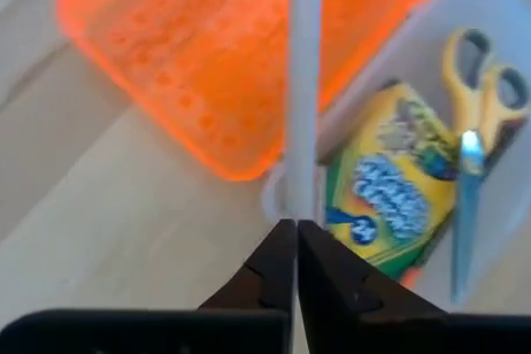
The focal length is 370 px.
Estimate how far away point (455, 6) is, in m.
0.251
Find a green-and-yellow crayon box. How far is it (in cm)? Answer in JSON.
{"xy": [390, 193], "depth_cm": 20.1}
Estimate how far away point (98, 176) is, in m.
0.207
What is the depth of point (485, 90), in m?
0.231
